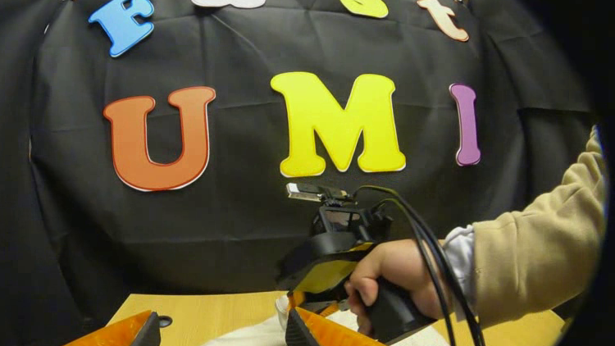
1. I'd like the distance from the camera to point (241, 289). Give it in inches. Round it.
24
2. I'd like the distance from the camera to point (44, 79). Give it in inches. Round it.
17
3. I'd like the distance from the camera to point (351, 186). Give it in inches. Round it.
25
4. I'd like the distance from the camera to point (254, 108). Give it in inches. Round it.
24
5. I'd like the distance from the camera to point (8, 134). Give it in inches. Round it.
13
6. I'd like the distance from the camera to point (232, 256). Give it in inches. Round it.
24
